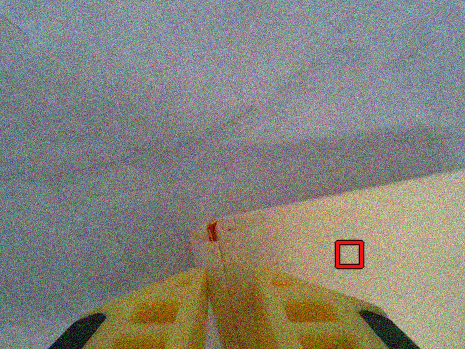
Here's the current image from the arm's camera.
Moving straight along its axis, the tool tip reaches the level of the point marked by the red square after 12 mm.
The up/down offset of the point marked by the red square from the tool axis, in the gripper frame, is 1 mm up.
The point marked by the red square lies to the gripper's right.
